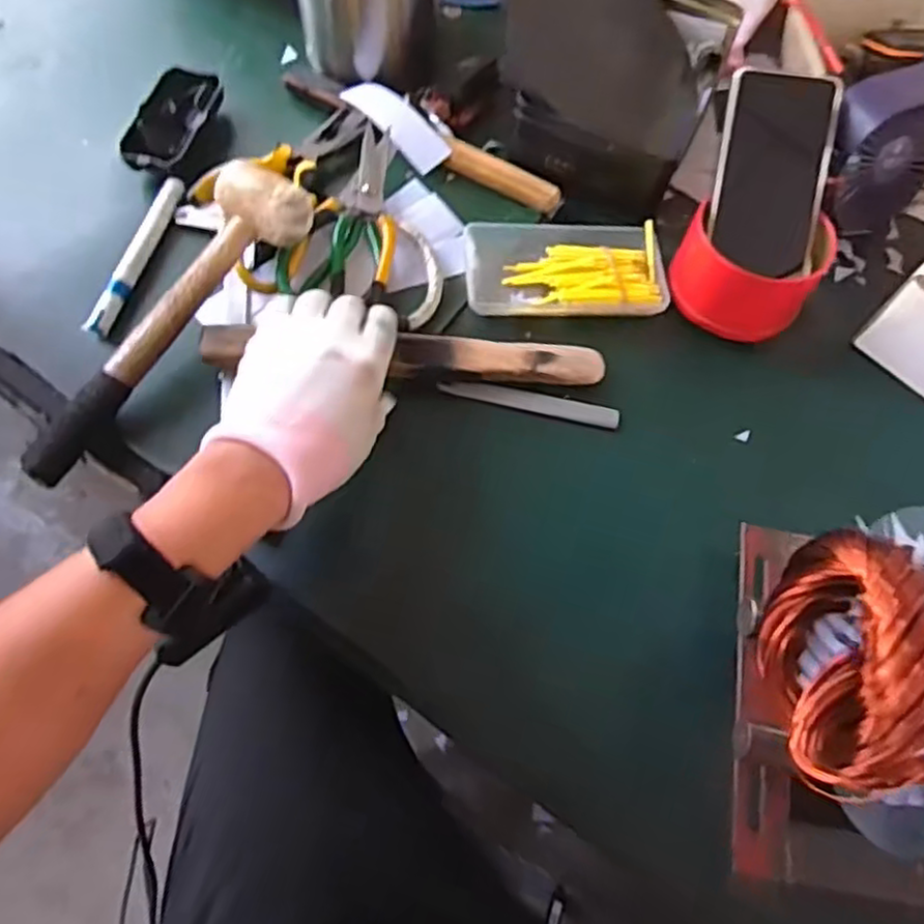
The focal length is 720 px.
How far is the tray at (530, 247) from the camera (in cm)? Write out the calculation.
Opposite edges: (465, 270), (665, 270)
Actual size across the view ≈ 15.4 cm
Size in pixels = 665 − 465 = 200 px
Depth = focal length × actual size ÷ size in pixels = 720 × 15.4 ÷ 200 = 55.4 cm
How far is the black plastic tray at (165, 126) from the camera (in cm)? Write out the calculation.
Opposite edges: (203, 73), (135, 170)
Actual size across the view ≈ 9.5 cm
Size in pixels = √((203 − 135)² + (170 − 73)²) = 118 px
Depth = focal length × actual size ÷ size in pixels = 720 × 9.5 ÷ 118 = 58.0 cm
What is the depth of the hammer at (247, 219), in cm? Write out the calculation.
Opposite edges: (22, 467), (303, 186)
Actual size across the view ≈ 26.5 cm
Size in pixels = √((303 − 22)² + (467 − 186)²) = 397 px
Depth = focal length × actual size ÷ size in pixels = 720 × 26.5 ÷ 397 = 48.1 cm
